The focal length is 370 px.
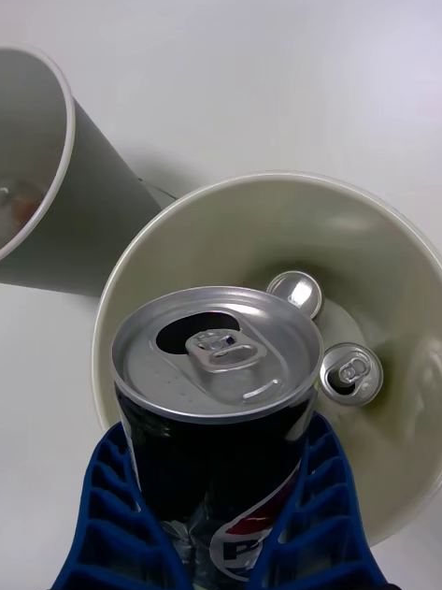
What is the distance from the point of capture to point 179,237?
0.854 feet

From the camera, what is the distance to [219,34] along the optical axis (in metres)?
0.529

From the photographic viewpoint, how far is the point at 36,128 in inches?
14.88

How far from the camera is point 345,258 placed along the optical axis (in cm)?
29.7

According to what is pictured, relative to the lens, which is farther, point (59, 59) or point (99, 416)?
point (59, 59)

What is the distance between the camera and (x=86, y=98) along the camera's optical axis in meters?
0.575

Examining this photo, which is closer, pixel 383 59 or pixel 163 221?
pixel 163 221

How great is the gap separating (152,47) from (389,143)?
1.251 ft

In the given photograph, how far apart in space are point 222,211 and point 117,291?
0.294 ft

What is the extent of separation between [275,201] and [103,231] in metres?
0.178

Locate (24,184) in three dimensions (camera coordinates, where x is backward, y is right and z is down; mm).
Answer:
(-386, -209, -117)

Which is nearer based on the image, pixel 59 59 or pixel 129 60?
pixel 129 60

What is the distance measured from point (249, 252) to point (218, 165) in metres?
0.227

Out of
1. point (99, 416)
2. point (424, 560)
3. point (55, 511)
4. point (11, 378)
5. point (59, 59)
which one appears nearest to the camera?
point (99, 416)

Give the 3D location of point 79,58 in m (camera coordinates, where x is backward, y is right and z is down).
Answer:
(-0.594, -0.231, -0.387)

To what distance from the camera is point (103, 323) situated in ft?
0.788

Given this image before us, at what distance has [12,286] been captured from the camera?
542 millimetres

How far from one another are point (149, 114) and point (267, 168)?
199 mm

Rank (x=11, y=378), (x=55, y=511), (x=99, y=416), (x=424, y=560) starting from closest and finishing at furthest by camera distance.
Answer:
(x=99, y=416) → (x=424, y=560) → (x=55, y=511) → (x=11, y=378)

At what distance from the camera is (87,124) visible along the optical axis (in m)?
0.309

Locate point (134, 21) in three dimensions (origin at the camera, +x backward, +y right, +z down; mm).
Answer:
(-578, -138, -434)

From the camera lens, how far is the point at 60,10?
63.0 cm

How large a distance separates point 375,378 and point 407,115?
338 mm
